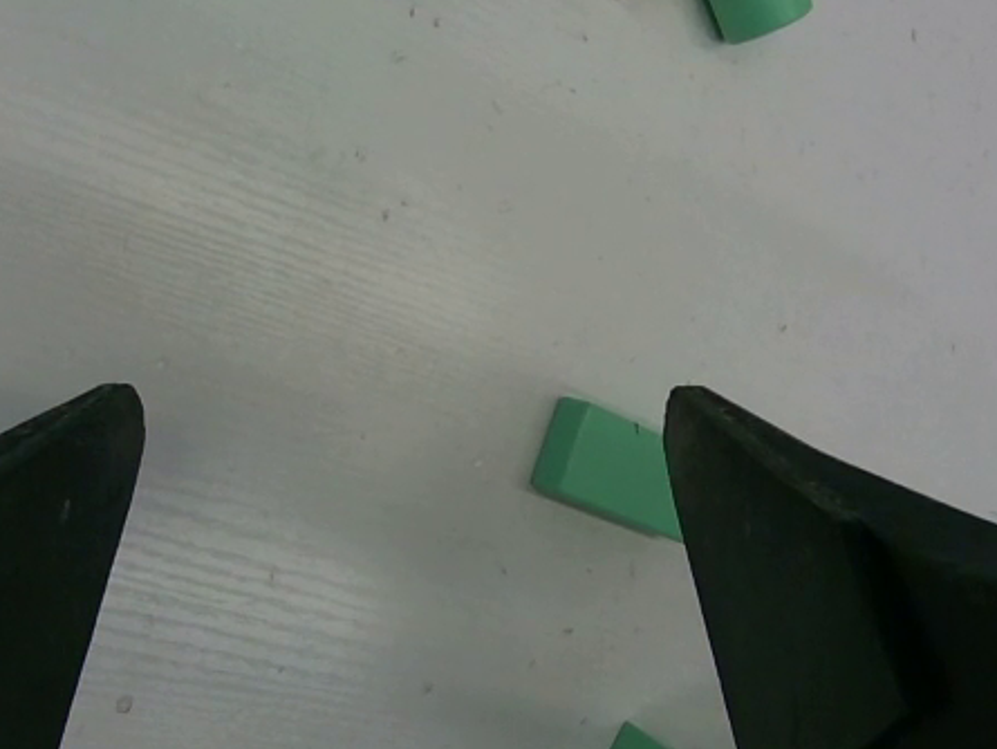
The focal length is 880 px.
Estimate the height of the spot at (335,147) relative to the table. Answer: ~0 mm
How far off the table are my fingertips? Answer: ~89 mm
